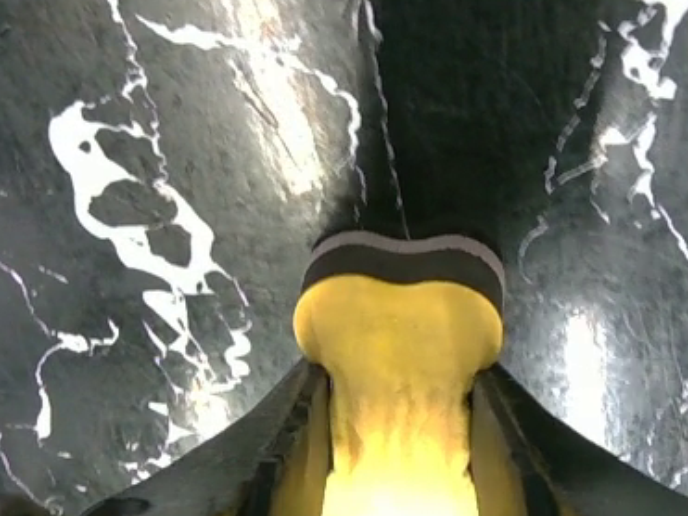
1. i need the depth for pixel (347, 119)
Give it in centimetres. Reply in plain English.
Pixel (347, 119) has a depth from the camera of 12.7 centimetres.
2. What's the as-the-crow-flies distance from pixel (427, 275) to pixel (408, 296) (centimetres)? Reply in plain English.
Taking depth into account, pixel (427, 275) and pixel (408, 296) are 0.5 centimetres apart.
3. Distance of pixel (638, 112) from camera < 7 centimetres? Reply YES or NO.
NO
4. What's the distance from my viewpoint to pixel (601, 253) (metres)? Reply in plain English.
The camera sees pixel (601, 253) at a depth of 0.134 metres.
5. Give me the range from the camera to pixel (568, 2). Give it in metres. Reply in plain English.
In camera coordinates, pixel (568, 2) has a depth of 0.109 metres.
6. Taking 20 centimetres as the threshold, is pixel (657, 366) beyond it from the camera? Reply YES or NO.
NO
